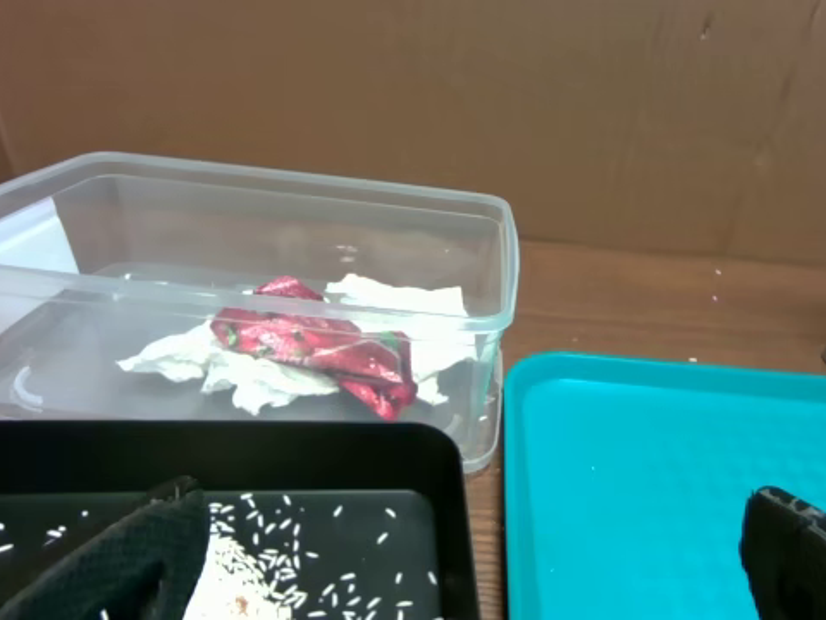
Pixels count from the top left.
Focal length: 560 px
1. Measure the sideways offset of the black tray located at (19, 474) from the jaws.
left: 22.3 cm
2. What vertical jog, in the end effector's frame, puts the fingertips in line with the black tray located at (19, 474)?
down: 11.8 cm
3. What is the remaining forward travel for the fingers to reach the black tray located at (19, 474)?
around 13.6 cm
